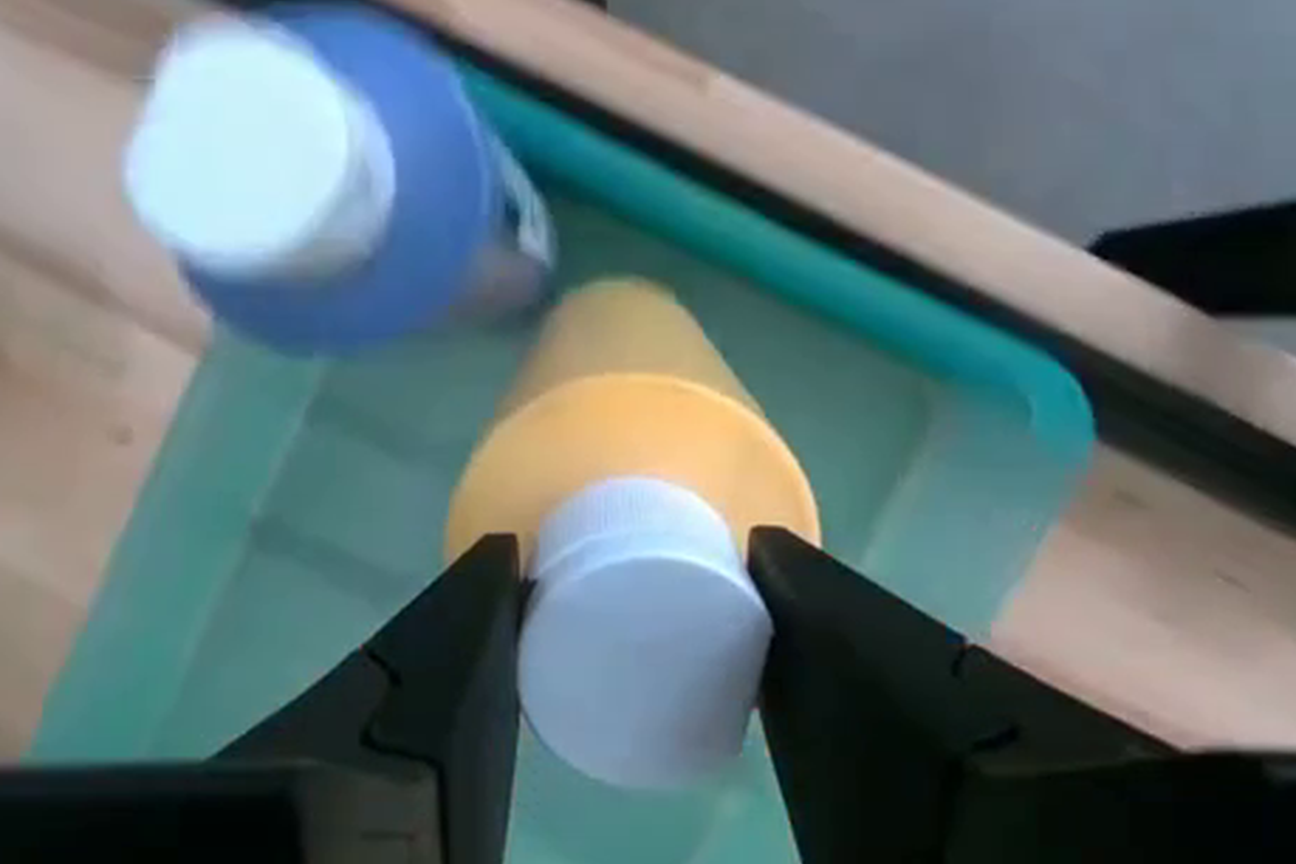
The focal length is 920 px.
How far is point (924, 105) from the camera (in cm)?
103.7
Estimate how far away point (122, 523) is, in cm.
28.2
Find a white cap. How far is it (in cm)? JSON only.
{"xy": [648, 622], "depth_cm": 8.6}
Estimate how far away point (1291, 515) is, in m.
0.24
